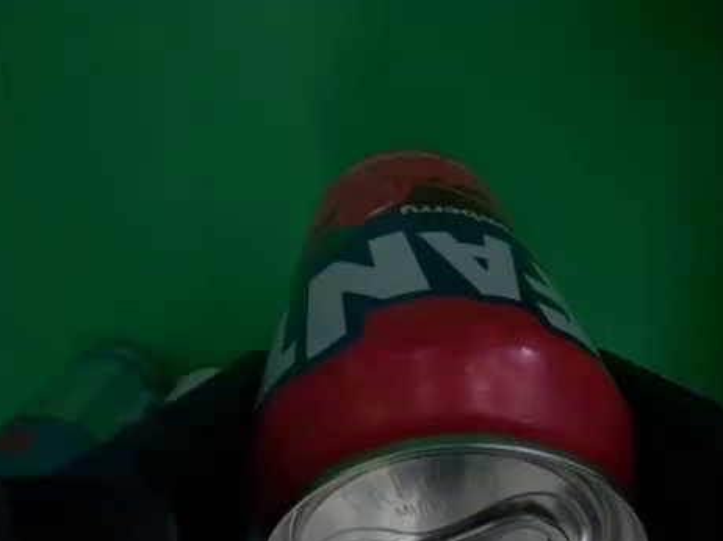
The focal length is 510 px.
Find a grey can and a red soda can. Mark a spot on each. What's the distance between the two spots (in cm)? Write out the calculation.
Grey can: pixel (449, 501), depth ≈ 7.1 cm
Red soda can: pixel (435, 368), depth ≈ 7.0 cm
Offset in the image plane ≈ 1.9 cm
Depth offset = 7.1 − 7.0 = 0.1 cm
Straight-line distance = √(offset in the image plane² + depth offset²) = √(1.9² + 0.1²) = 1.9 cm
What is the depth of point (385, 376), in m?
0.071
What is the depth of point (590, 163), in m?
0.242
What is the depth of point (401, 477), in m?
0.069
